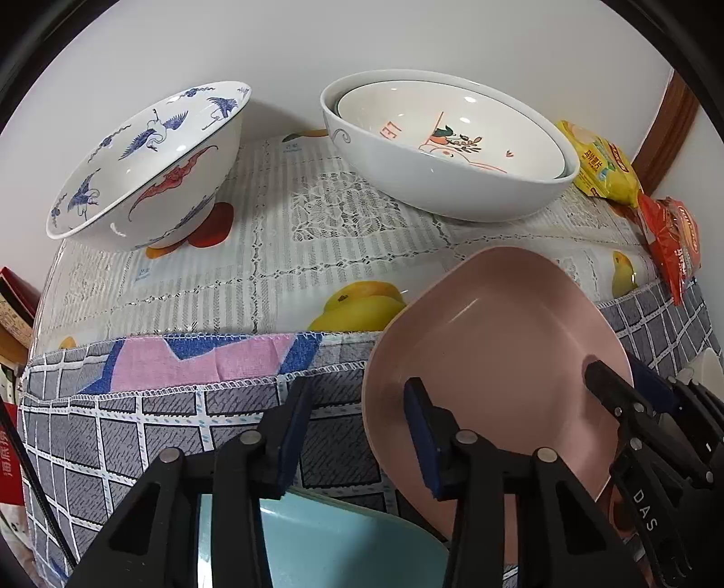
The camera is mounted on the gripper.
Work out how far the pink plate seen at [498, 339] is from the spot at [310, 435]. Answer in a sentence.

The actual distance between the pink plate seen at [498, 339] and the spot at [310, 435] is close to 105 mm.

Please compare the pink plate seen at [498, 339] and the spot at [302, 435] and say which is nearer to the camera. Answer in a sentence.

Comparing how far the pink plate seen at [498, 339] and the spot at [302, 435] are from the camera, the nearer is the spot at [302, 435].

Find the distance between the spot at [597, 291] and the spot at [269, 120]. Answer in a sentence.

A straight line from the spot at [597, 291] to the spot at [269, 120] would be 336 mm long.

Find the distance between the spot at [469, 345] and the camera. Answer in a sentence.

The distance between the lens and the spot at [469, 345] is 131 mm.

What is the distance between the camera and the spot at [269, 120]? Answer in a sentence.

The estimated depth of the spot at [269, 120] from the camera is 223 mm.

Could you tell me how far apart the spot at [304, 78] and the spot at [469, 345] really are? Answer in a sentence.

The distance of the spot at [304, 78] from the spot at [469, 345] is about 271 mm.

